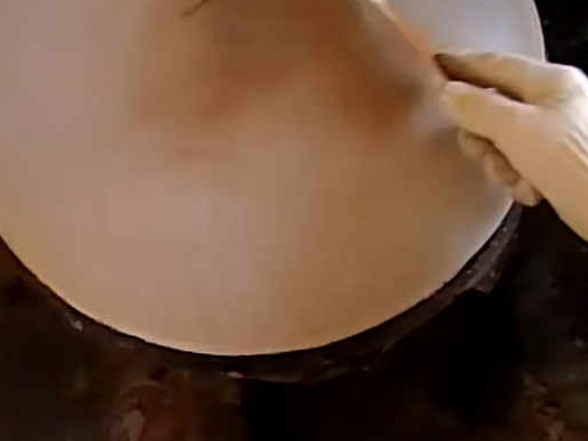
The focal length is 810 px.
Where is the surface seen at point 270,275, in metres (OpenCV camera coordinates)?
(-0.014, 0.034, 0.514)

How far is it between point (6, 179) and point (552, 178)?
33.9cm

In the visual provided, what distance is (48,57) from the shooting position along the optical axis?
0.543 metres

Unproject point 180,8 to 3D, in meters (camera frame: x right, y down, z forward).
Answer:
(-0.077, -0.145, 0.546)

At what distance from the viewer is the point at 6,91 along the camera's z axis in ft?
1.767

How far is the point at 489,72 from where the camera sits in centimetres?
47.8

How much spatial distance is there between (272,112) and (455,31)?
0.463 feet

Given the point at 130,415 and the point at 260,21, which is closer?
the point at 260,21

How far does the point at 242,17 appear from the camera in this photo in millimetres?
536

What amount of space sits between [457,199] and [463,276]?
0.166 feet

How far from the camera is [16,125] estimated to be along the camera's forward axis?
53.3 cm

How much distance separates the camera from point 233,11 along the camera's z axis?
539mm

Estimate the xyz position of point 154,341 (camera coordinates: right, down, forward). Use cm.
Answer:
(-8.5, 7.3, 50.9)

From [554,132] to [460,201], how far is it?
0.091m

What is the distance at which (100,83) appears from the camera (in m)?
0.538

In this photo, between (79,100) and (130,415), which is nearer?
(79,100)

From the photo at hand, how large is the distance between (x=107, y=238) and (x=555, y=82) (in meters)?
0.290

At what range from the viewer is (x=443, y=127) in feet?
1.627

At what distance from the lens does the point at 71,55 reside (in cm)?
54.3

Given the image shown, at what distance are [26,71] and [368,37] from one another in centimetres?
22.8
